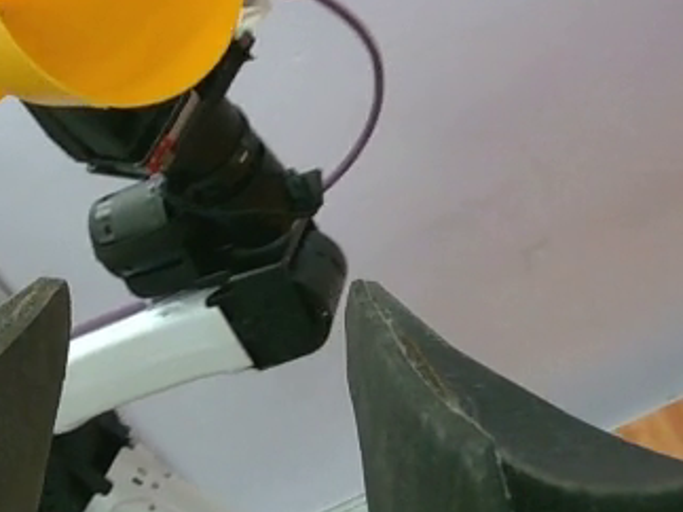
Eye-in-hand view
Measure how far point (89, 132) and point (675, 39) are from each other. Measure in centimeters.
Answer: That's roughly 59.3 cm.
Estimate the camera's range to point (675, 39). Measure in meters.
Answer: Maybe 0.771 m.
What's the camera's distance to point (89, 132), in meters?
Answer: I'd estimate 0.377 m.
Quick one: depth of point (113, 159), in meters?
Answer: 0.393 m from the camera.
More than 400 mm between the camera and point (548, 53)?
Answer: Yes
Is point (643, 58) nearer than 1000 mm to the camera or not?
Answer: Yes
